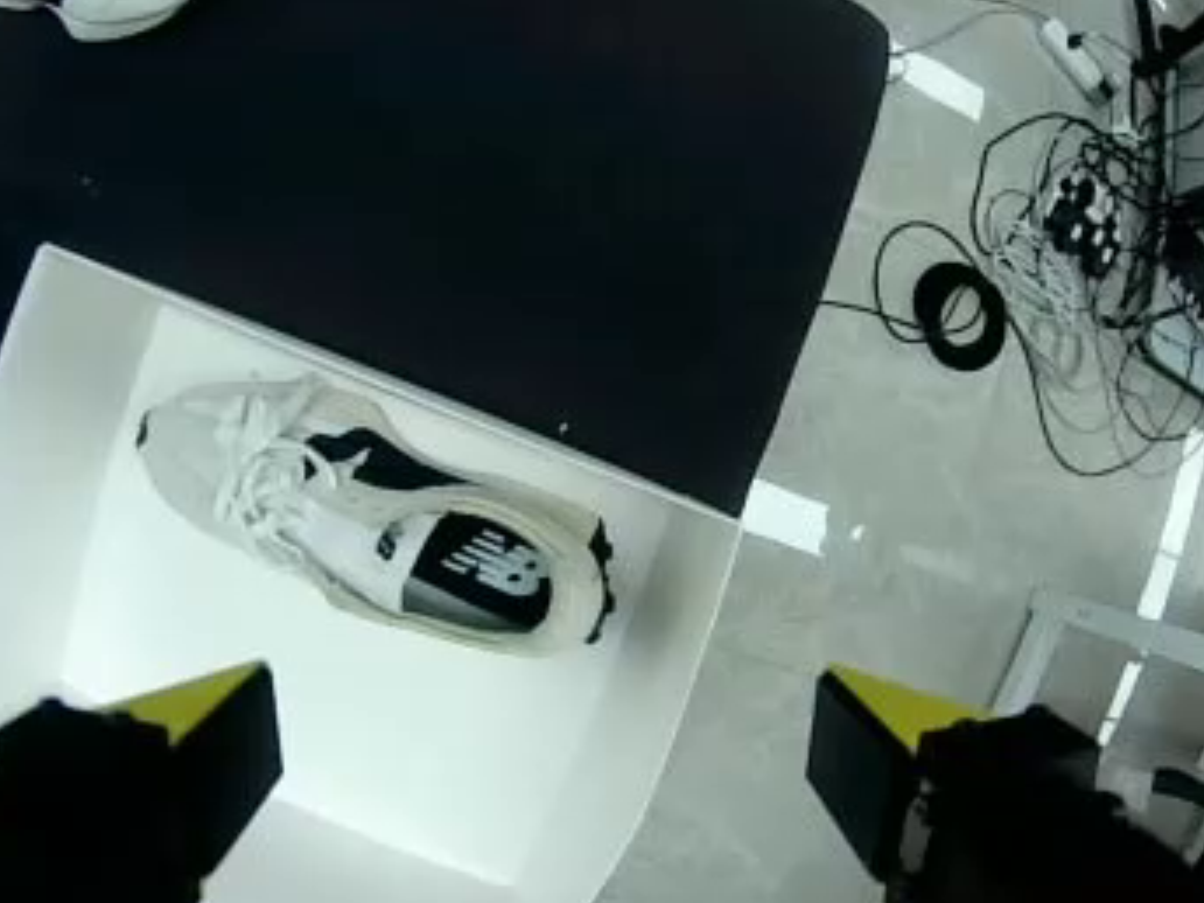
To get the white tongue near <348, 544> to the position of the shoe near <292, 470>, move it in camera terms 3.5 centimeters to the left, 3.5 centimeters up and 2.1 centimeters forward.
Sliding the shoebox near <456, 806> over to the white tongue near <348, 544> would move it in the image in this vertical direction: up.
